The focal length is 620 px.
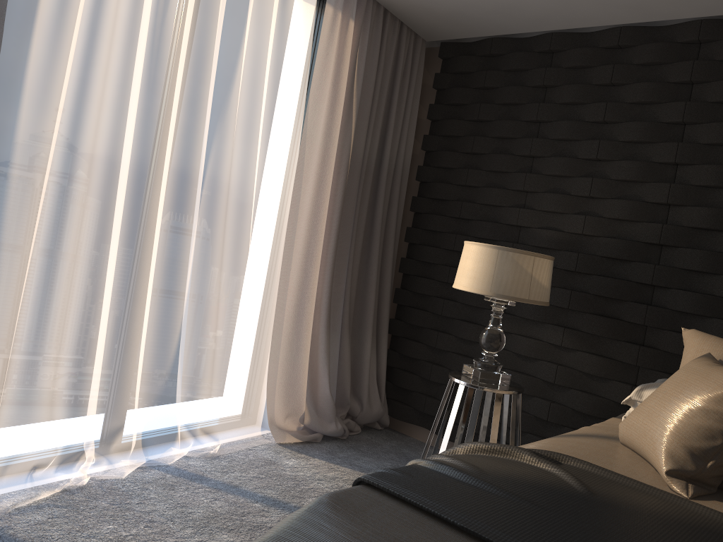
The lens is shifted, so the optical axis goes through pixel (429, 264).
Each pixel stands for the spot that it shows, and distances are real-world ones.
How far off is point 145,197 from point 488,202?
6.10 ft

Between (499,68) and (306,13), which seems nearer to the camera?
(306,13)

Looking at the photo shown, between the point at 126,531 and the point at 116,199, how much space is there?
3.92ft

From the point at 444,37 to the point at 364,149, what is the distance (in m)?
0.92

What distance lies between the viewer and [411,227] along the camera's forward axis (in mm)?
3956

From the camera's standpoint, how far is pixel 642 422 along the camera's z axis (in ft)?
6.39

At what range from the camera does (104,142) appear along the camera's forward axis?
2314 mm

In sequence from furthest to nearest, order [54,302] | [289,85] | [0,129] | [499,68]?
[499,68], [289,85], [54,302], [0,129]

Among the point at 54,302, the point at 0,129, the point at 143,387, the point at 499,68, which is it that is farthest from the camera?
the point at 499,68

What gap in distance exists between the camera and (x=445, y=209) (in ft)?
12.6

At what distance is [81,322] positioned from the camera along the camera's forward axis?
7.72ft

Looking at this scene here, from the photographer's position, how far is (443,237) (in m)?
3.82

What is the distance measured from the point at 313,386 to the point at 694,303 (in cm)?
203

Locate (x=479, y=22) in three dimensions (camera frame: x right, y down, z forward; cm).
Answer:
(28, -138, 354)

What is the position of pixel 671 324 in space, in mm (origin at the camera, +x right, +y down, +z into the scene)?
(1142, 285, 2939)

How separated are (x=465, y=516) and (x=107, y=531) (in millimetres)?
1496

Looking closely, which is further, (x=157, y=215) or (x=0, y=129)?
(x=157, y=215)

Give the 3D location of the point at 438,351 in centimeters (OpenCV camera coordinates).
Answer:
(5, 52, 378)

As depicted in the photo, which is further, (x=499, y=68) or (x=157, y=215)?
(x=499, y=68)

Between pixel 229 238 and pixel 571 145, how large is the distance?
185cm

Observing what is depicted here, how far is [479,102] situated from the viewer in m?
3.77

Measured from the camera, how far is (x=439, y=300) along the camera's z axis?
3.76 m

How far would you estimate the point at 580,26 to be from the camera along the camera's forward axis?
334cm
